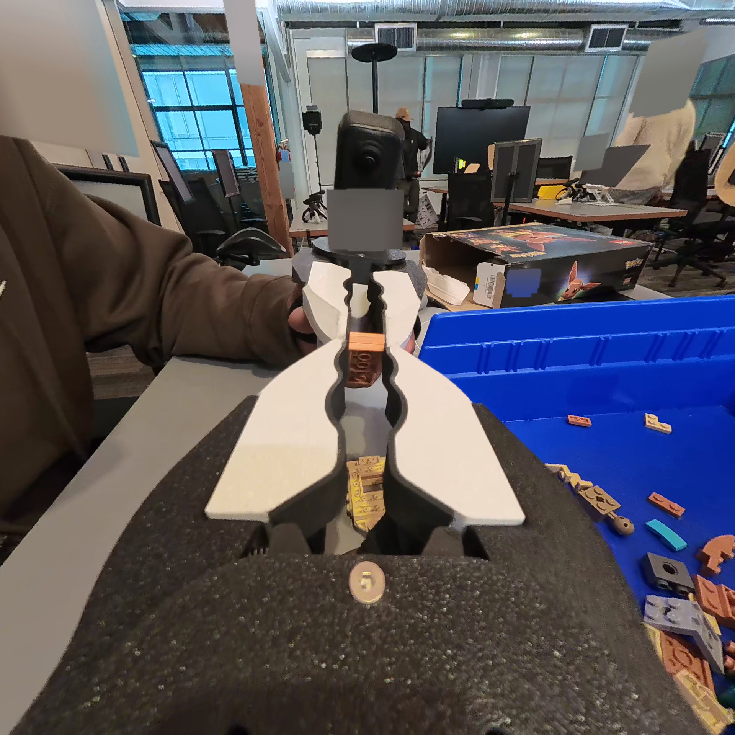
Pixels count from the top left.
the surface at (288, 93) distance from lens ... 4.868 meters.
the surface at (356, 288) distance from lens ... 0.232 meters.
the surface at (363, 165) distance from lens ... 0.215 meters.
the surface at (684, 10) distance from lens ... 3.921 meters.
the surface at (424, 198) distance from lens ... 4.587 meters.
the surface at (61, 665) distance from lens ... 0.044 meters.
